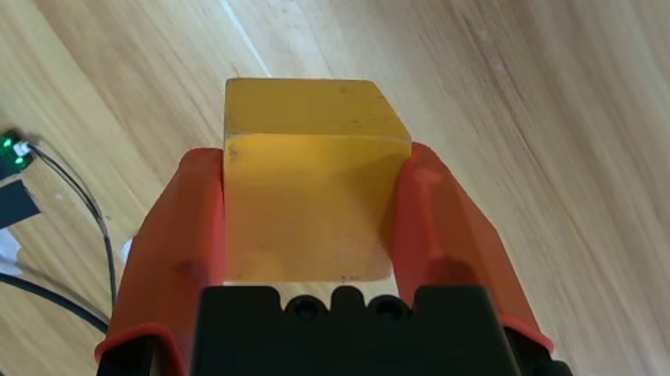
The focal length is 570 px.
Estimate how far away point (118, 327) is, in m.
0.089
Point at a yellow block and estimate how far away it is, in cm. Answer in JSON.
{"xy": [317, 147], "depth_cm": 12.5}
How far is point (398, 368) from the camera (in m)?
0.070
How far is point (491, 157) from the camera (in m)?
0.288
